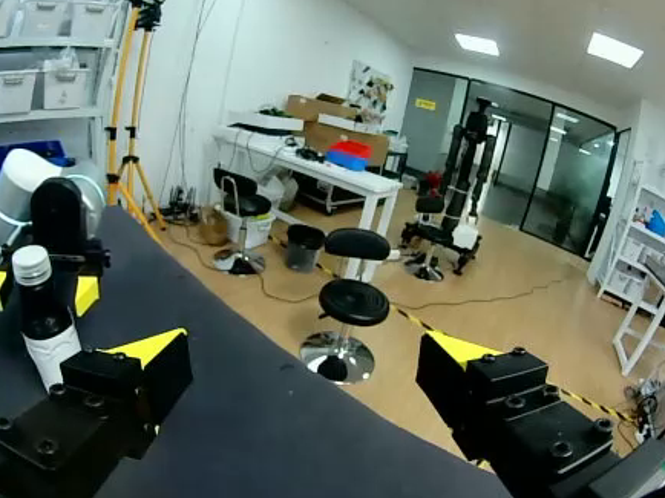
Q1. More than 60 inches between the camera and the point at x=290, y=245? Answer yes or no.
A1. Yes.

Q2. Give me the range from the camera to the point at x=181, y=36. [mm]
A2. 1894

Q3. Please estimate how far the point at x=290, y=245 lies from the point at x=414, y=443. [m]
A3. 1.869

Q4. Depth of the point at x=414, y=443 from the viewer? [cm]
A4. 36.5

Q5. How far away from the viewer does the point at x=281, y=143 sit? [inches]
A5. 85.9

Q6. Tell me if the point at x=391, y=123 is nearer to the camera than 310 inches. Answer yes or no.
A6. Yes.

